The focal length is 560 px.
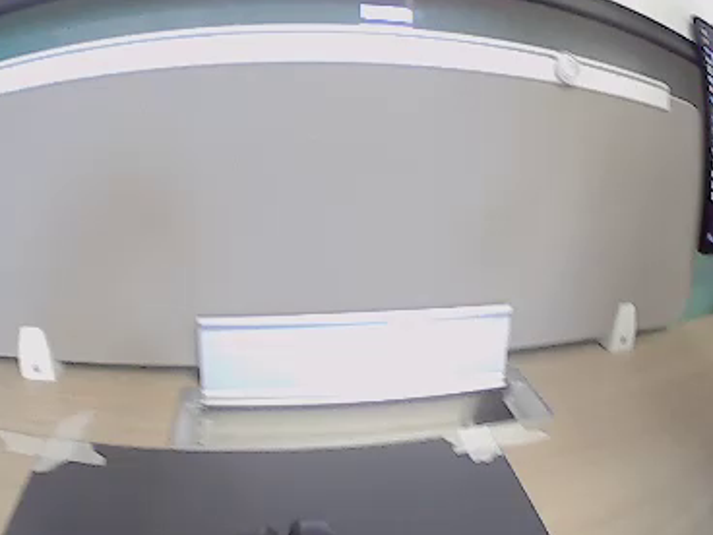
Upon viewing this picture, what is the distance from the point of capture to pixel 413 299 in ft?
1.785

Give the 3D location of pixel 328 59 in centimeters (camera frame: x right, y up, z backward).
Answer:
(-2.2, 18.4, -45.9)

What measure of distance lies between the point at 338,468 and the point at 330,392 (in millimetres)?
135

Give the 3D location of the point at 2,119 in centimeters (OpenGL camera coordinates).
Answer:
(-34.5, 14.7, -42.0)

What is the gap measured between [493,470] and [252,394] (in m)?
0.254

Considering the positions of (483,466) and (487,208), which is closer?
(483,466)

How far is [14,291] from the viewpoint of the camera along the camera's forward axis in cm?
47.8

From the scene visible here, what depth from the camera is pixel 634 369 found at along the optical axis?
0.548 meters

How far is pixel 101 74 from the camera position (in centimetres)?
42.8

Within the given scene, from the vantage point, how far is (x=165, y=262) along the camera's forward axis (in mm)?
496

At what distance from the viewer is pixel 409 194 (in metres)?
0.510

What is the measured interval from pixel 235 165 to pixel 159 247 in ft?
0.343

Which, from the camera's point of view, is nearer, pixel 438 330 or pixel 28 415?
pixel 28 415

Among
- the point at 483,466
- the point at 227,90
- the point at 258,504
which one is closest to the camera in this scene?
the point at 258,504

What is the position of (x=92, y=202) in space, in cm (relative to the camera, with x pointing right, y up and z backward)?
(-24.6, 6.0, -46.6)

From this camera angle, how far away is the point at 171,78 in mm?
442

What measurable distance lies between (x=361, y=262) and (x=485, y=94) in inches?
8.04

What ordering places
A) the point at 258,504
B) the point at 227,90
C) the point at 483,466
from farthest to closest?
the point at 227,90
the point at 483,466
the point at 258,504

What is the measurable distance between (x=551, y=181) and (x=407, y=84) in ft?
0.597

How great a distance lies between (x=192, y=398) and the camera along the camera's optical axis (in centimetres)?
50.6

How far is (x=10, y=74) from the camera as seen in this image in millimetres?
406

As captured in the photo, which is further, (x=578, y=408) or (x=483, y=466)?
(x=578, y=408)

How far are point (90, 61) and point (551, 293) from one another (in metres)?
0.531
